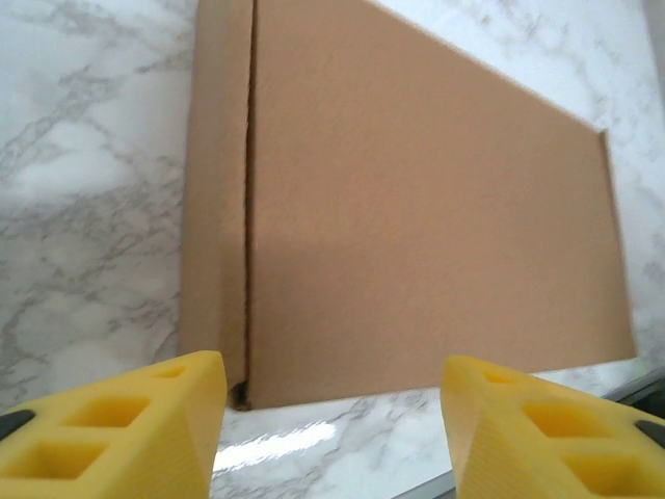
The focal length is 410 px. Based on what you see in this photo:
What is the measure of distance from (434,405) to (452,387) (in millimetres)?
150

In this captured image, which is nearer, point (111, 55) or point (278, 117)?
point (278, 117)

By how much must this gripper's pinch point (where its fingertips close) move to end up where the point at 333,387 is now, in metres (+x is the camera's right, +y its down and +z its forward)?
(0.000, 0.015, 0.034)

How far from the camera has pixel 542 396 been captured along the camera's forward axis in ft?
0.234

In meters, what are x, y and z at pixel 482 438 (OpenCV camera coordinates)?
(0.027, 0.034, 0.072)

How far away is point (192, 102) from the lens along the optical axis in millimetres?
167

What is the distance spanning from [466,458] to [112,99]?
0.543 feet

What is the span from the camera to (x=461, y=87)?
0.199m

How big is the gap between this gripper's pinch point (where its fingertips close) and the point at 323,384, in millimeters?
35

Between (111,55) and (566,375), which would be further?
(566,375)

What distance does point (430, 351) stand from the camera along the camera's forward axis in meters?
0.156

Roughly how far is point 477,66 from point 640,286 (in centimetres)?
34.8

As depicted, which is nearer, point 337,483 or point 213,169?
point 213,169

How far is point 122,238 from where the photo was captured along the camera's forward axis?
0.148 m

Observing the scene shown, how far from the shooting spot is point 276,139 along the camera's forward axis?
13.3cm

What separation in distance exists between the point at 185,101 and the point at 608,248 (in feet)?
0.875

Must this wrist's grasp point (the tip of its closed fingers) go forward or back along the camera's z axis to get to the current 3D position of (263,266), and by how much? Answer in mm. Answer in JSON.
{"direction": "forward", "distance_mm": 27}

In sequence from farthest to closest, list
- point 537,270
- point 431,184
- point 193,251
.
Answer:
point 537,270 → point 431,184 → point 193,251

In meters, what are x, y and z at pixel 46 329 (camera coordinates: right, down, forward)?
(-0.093, 0.026, 0.131)

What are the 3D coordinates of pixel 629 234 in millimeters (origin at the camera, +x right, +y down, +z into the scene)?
(314, -14, 424)

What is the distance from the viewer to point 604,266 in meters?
0.255

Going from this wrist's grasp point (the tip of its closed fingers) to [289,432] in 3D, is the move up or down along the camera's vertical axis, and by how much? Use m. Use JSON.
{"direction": "down", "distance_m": 0.050}

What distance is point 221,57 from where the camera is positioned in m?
0.136

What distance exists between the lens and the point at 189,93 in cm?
17.2

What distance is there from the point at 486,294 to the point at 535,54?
0.292 meters

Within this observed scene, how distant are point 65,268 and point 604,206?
0.306m

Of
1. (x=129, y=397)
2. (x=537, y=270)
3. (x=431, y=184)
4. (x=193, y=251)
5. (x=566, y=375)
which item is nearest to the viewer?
(x=129, y=397)
